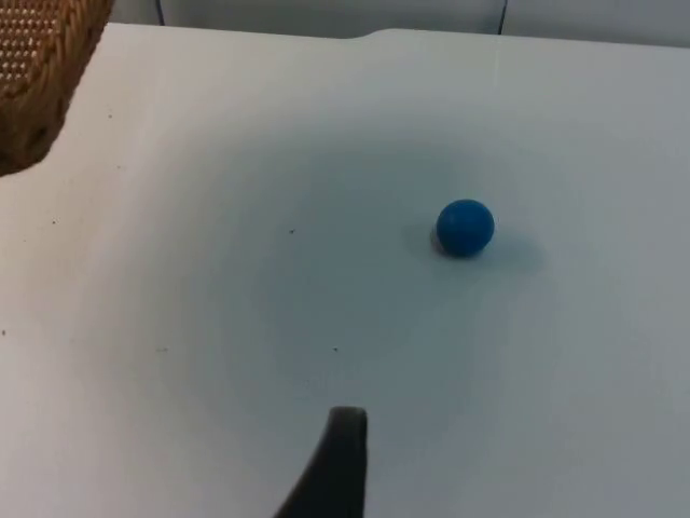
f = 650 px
Of the surface at (x=225, y=81) and the surface at (x=608, y=220), nearest the camera position is the surface at (x=608, y=220).
The distance from the camera to the surface at (x=355, y=275) is 503 mm.
The surface at (x=443, y=327) is at a depth of 472 mm.
The z-distance from the camera to the surface at (x=135, y=153) is 594 mm.
The surface at (x=355, y=275) and the surface at (x=394, y=247) are 43 mm apart.
The distance from the surface at (x=608, y=220) to the surface at (x=225, y=81) is 391 mm.
The z-distance from the camera to the surface at (x=394, y=247) is 522 mm.
In camera coordinates, the surface at (x=230, y=287) has a depth of 494 mm.
